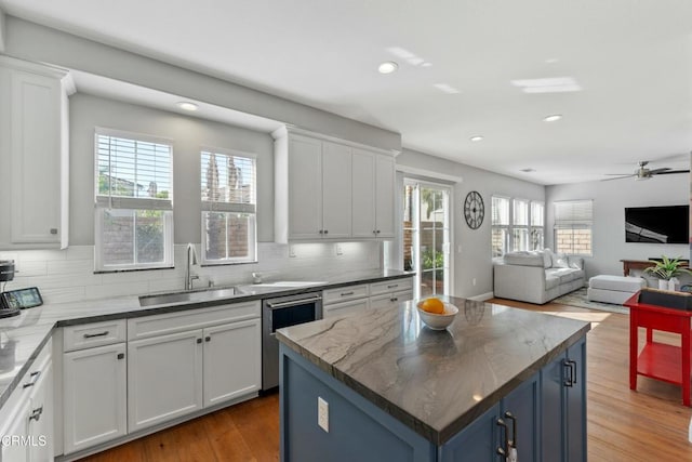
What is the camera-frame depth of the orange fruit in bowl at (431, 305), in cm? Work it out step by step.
Edges: (418, 305), (444, 308)
Real size across the view ≈ 13.6 cm
Size in pixels = √((444 - 418)² + (308 - 305)²) = 26 px
Focal length ≈ 320 px
Distance = focal length × real size / size in pixels = 320 × 13.6 / 26 = 167.4 cm
